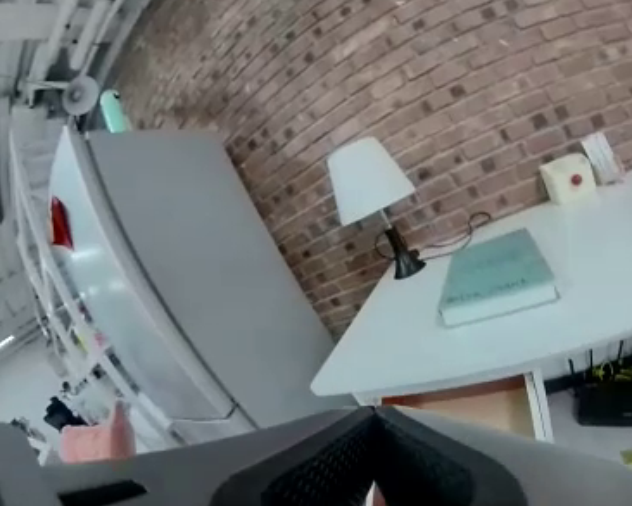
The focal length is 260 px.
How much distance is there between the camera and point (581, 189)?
16.47 inches

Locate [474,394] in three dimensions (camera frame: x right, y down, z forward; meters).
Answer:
(0.288, 0.271, 0.387)

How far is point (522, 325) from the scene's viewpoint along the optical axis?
0.233 metres

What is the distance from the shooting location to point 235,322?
28.16 inches

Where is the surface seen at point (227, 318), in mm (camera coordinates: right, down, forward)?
(-244, 172, 700)

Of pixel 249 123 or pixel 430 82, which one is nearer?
pixel 430 82

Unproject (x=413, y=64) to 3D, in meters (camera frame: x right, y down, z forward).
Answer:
(0.245, -0.543, 0.622)

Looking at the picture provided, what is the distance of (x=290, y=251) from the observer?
103.3 centimetres

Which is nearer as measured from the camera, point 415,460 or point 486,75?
point 415,460

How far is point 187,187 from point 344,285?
61.5 cm

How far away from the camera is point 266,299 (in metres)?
0.837

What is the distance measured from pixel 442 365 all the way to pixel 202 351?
0.557m

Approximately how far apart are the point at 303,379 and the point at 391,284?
43.5 centimetres

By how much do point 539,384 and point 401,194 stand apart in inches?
17.83

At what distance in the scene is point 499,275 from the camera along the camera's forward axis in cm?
30.6

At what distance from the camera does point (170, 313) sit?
0.589 m

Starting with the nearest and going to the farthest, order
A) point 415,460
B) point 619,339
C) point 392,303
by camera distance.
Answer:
point 415,460 → point 619,339 → point 392,303

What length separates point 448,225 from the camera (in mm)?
717

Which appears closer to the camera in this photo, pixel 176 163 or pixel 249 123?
pixel 176 163

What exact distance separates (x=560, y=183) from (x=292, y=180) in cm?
82.2

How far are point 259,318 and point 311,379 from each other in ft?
0.890

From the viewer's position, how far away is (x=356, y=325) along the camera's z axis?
525mm

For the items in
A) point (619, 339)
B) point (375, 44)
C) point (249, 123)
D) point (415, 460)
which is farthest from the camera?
point (249, 123)
